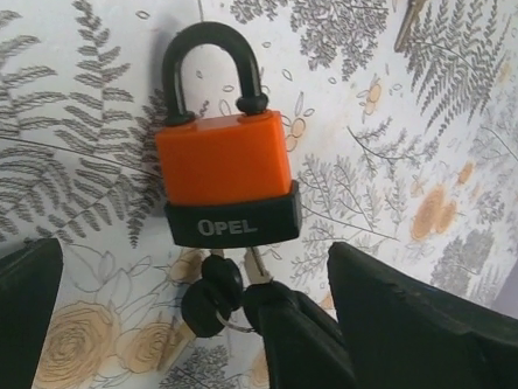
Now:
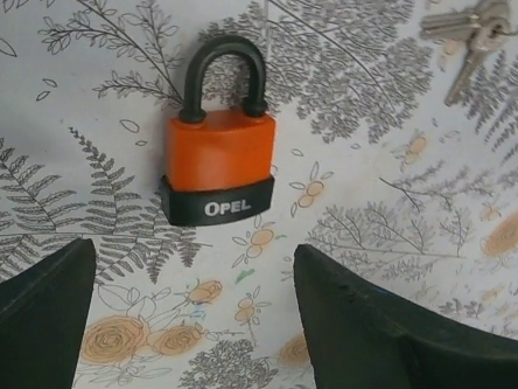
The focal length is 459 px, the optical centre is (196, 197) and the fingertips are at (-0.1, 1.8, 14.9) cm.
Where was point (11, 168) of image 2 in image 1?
out of view
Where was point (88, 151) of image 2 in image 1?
[79, 8]
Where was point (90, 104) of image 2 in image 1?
out of view
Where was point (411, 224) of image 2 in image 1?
[366, 192]
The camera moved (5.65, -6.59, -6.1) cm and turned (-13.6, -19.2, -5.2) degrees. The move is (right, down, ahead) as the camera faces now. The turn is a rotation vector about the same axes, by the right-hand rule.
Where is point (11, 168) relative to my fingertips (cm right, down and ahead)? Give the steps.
Match in image 1: out of view, so can't triangulate
Estimated depth ≈ 16.9 cm
Right of the camera = (x - centre x) · depth / focal length = (11 - 196) · 16.9 / 459 = -6.8 cm
Down from the camera = (y - centre y) · depth / focal length = (168 - 197) · 16.9 / 459 = -1.1 cm
Offset = (right, down, depth) - fingertips = (-6.8, -1.1, 16.9) - (-0.1, 1.8, 14.9) = (-6.7, -2.9, 2.0) cm
Between the fingers? no
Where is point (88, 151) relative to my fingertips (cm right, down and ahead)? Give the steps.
Match in image 1: (79, 8)
Lens distortion: small
Corrected for the turn = (79, 8) rotated by (13.6, 19.2, 5.2) degrees = (256, -134)
Parallax in y = -134 - 151 = -285 px
Pixels from centre = -134 - 197 = -331 px
Depth = (focal length · move down - pixels from centre · move ahead) / parallax = (459 · (-6.59) - (-331) · (-6.1)) / (-285) = (-3024.81 - 2019.1) / (-285) = -5043.91 / (-285) = 17.7 cm
Right of the camera = (x - centre x) · depth / focal length = (88 - 196) · 17.7 / 459 = -4.2 cm
Down from the camera = (y - centre y) · depth / focal length = (151 - 197) · 17.7 / 459 = -1.8 cm
Offset = (right, down, depth) - fingertips = (-4.2, -1.8, 17.7) - (-0.1, 1.8, 14.9) = (-4.1, -3.6, 2.8) cm
Between the fingers? no
